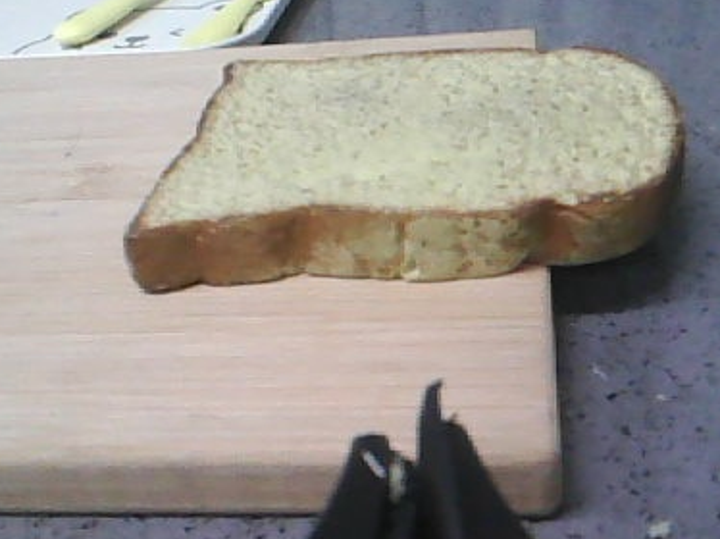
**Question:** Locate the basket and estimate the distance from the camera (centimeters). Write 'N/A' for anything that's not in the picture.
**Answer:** N/A

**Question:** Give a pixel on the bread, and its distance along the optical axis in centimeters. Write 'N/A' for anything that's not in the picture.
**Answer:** 420,158, 25.4 centimetres

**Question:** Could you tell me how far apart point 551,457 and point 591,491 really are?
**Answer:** Just about 1.6 centimetres.

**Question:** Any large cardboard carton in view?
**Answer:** nope

